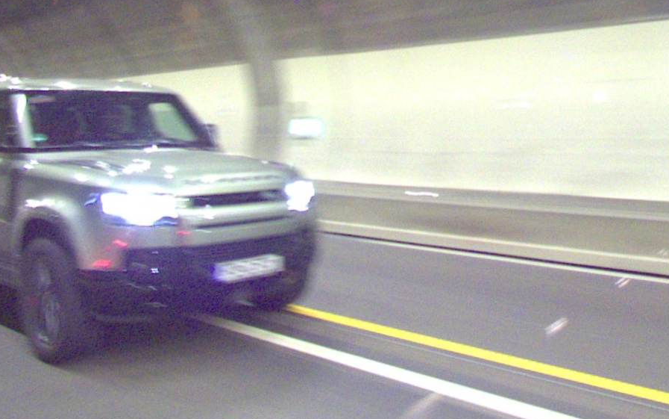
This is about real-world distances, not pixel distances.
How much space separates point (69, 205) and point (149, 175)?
0.84m

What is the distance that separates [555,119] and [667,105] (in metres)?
2.16

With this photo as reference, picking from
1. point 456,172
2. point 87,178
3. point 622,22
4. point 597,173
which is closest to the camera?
point 87,178

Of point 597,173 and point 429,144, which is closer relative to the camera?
point 597,173

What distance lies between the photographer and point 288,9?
17625 mm

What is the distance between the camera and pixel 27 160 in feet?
22.9

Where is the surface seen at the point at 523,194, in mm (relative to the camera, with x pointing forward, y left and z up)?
(13908, -3609, 262)

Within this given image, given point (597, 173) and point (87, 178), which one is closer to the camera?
point (87, 178)

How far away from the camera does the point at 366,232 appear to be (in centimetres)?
965

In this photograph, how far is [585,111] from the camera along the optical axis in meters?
13.0

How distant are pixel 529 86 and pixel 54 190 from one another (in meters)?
9.87

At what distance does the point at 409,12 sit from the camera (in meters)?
15.2

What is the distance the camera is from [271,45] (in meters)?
18.9

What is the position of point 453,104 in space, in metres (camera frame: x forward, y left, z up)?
(15.25, -2.49, 2.10)

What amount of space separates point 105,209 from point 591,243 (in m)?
4.51

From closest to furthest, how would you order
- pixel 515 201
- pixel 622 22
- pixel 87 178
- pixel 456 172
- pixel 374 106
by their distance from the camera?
1. pixel 87 178
2. pixel 622 22
3. pixel 515 201
4. pixel 456 172
5. pixel 374 106

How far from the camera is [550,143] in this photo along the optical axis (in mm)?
13590

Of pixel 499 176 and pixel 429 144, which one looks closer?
pixel 499 176

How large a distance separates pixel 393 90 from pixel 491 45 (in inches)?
114

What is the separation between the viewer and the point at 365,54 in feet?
54.7

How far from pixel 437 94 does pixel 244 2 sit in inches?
237

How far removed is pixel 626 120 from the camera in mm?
12472

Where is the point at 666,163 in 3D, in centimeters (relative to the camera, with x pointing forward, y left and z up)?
(1193, -555, 72)
